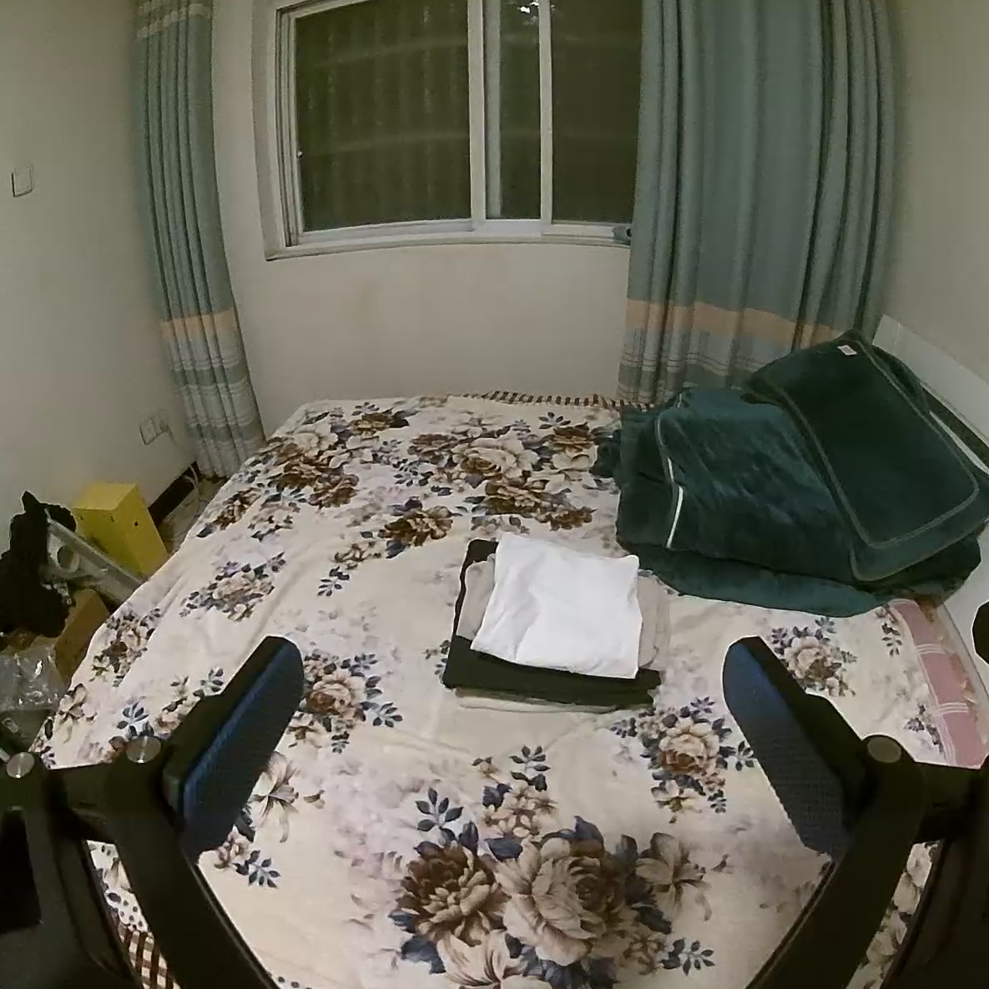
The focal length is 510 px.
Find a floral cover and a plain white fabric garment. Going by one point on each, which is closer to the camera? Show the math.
Floral cover: pixel (425, 845), depth ≈ 54.4 cm
Plain white fabric garment: pixel (564, 608), depth ≈ 70.5 cm
Depths: 54.4 < 70.5
Closer to the camera: floral cover
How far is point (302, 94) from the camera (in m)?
1.395
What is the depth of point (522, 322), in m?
1.630
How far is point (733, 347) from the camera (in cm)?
150.0
